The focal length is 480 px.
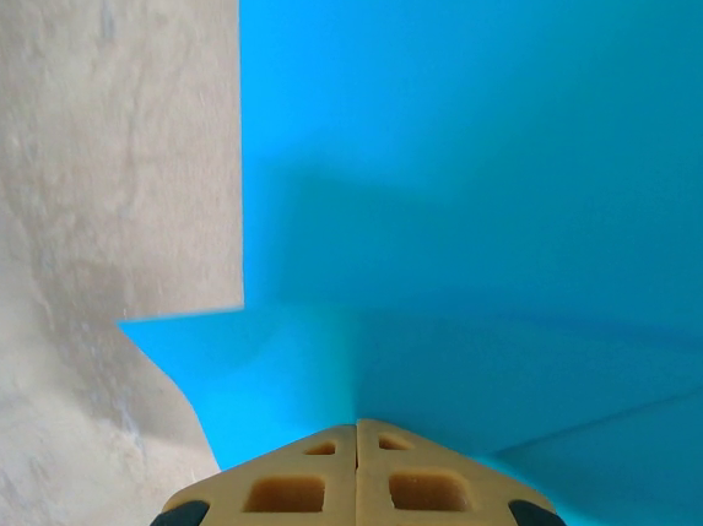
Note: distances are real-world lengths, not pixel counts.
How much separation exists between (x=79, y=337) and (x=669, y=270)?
20.3 centimetres

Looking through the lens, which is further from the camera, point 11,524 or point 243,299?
point 11,524

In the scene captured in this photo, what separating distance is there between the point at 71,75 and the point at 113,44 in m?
0.026

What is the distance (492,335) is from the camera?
7.8 cm

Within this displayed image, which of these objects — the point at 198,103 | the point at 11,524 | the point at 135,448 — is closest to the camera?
the point at 198,103

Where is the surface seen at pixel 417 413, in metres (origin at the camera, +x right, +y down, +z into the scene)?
(0.012, 0.027, 0.086)

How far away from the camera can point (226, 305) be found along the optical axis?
129 millimetres

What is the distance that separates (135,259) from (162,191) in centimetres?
3.0

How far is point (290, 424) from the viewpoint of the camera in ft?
0.361

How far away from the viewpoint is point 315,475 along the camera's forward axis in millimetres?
71

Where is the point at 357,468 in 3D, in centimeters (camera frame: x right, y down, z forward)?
(0.1, 3.1, 7.2)

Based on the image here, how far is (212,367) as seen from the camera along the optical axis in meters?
0.124

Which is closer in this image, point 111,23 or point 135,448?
point 111,23

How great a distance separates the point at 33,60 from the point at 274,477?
6.28 inches

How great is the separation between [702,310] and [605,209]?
0.059 ft

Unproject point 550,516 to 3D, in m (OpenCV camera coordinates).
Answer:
(0.025, 0.032, 0.059)

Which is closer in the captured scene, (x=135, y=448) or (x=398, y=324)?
(x=398, y=324)

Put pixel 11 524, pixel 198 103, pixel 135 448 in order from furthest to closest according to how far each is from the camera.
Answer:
pixel 11 524 → pixel 135 448 → pixel 198 103

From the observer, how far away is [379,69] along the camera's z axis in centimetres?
7.8

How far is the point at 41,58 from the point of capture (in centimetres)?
15.5

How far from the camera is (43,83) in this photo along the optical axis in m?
0.158

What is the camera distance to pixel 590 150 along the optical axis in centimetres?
6.5
